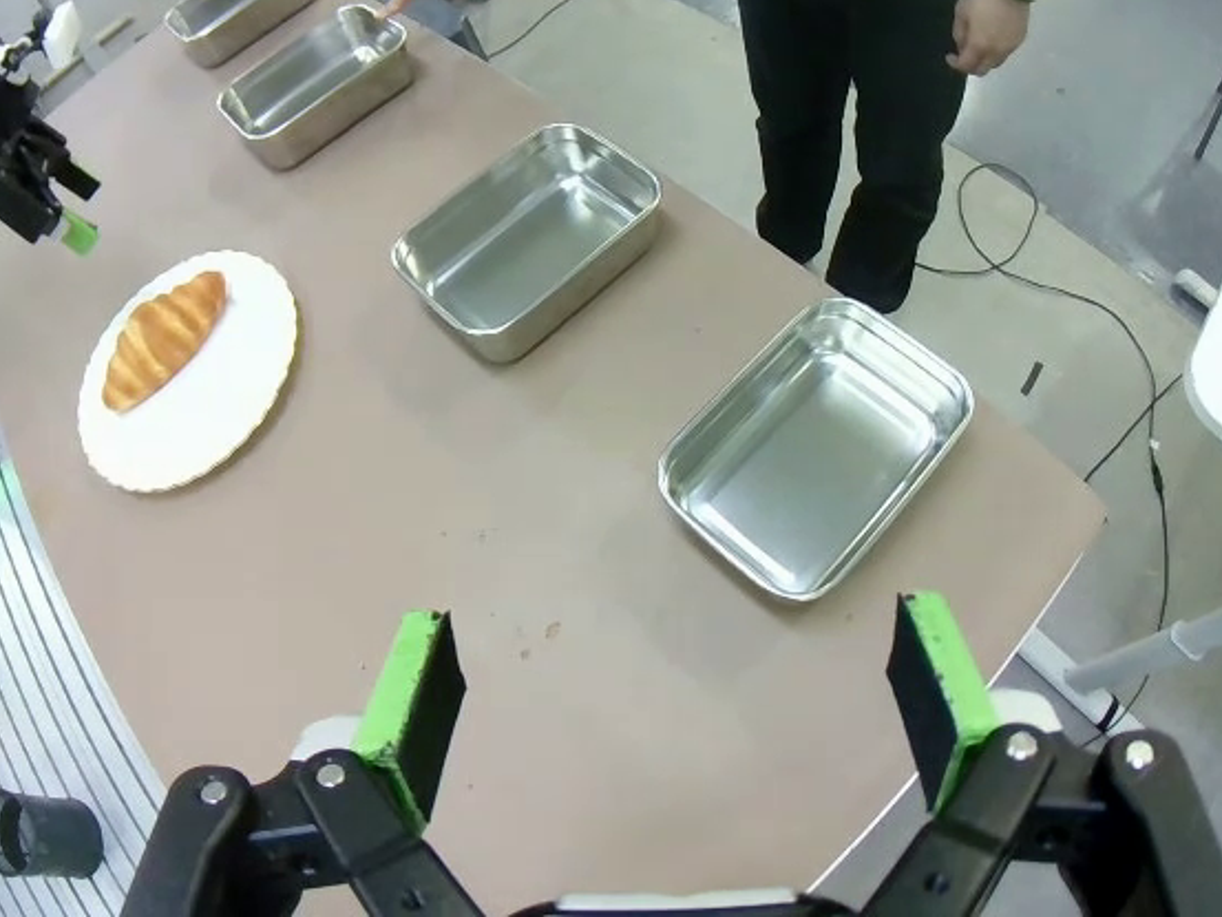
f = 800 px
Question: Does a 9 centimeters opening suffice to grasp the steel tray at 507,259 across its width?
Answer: No.

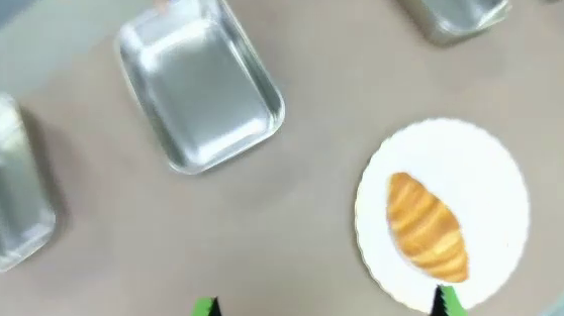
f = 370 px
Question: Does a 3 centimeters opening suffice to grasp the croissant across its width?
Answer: No.

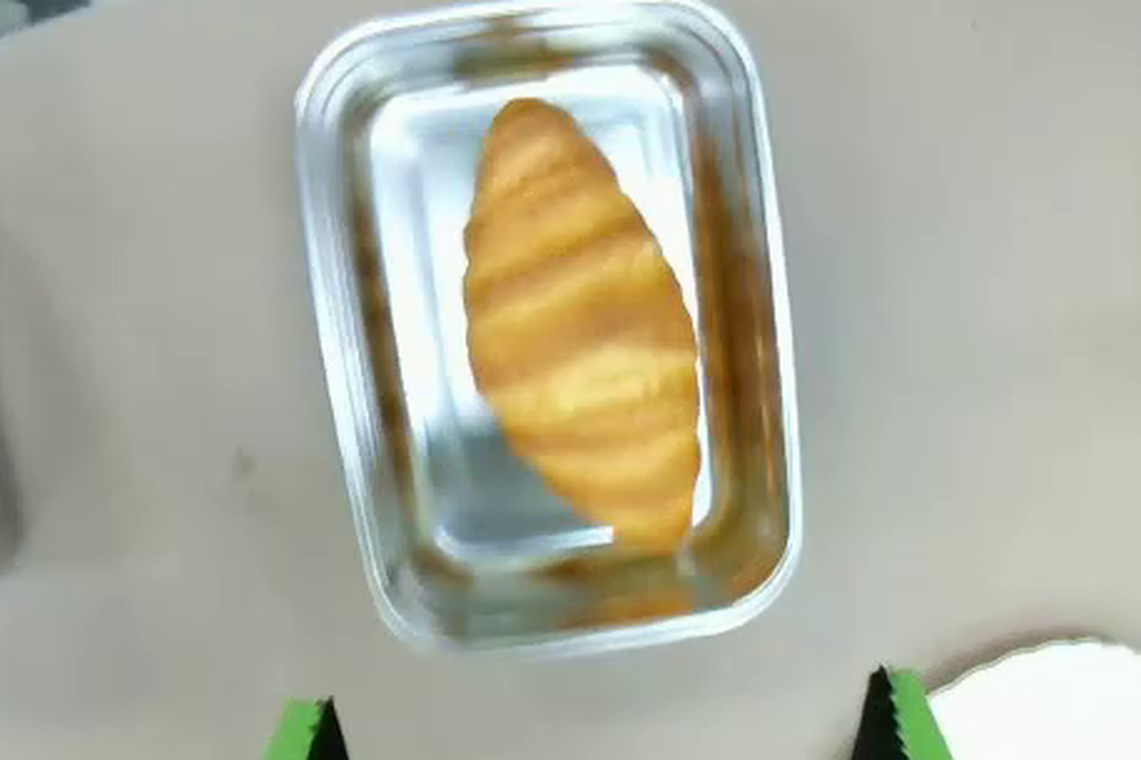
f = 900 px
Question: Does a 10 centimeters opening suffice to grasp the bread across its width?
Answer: Yes.

